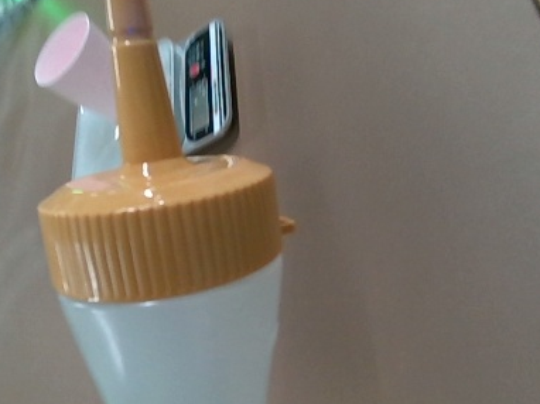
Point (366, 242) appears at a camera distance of 15.0 in.
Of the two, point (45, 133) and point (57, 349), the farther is point (45, 133).
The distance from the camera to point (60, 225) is 3.7 in.
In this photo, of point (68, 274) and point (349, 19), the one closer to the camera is point (68, 274).
